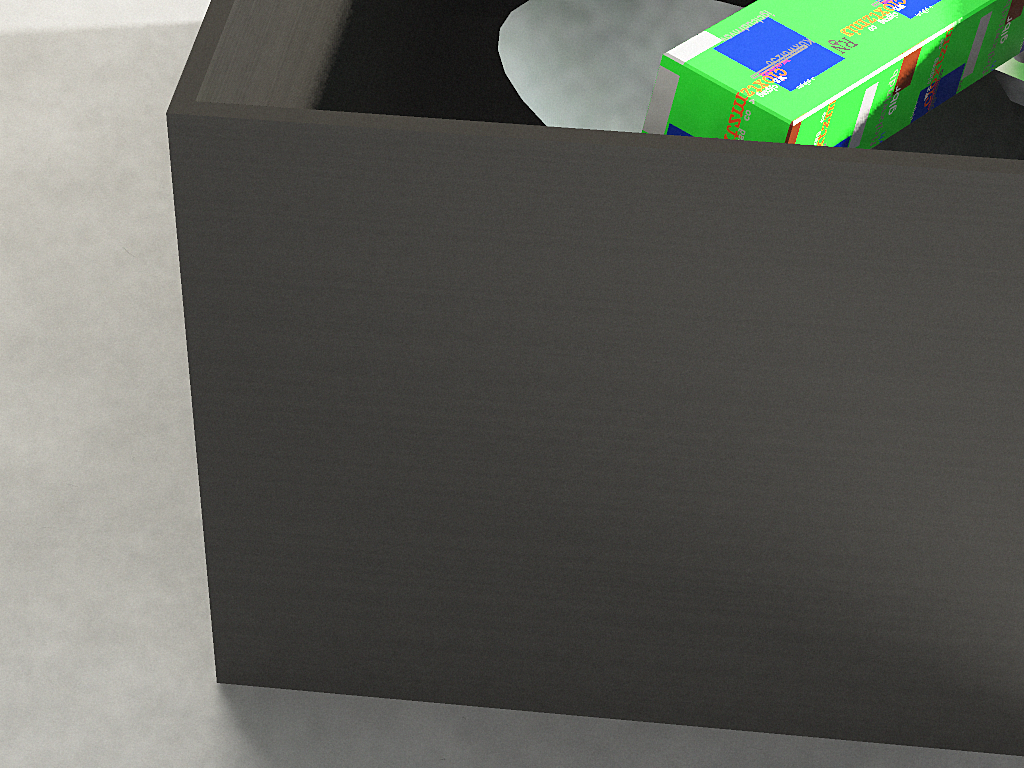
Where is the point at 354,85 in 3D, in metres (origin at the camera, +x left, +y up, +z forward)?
(0.055, 0.104, 1.441)

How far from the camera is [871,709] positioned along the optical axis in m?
1.285

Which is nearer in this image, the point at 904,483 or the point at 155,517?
the point at 904,483

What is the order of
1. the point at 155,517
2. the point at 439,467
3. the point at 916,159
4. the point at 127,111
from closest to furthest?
the point at 916,159 → the point at 439,467 → the point at 155,517 → the point at 127,111

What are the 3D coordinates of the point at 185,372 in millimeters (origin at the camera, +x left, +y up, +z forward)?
(115, 4, 1452)

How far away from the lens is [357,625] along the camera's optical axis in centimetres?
129.8

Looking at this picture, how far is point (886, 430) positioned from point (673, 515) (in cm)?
7.4

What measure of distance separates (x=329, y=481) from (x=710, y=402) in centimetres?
12.4

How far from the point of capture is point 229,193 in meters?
1.202

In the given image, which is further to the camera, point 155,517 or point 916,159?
point 155,517

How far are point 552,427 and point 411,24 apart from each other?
0.348 meters

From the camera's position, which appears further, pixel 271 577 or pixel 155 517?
pixel 155 517

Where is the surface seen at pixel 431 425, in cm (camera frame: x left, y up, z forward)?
(2.4, -1.2, 124.3)

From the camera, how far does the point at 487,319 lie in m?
1.215

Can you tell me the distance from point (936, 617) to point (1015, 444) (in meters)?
0.073

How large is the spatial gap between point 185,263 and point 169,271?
0.920ft

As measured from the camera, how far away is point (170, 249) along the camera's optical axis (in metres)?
1.510

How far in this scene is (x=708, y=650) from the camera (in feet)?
4.203

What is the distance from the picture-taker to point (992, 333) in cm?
118.9

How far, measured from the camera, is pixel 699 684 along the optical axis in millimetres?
1290

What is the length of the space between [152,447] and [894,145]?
10.79 inches

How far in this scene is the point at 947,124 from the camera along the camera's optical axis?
1.399m

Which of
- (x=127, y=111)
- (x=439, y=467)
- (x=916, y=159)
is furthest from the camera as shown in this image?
(x=127, y=111)
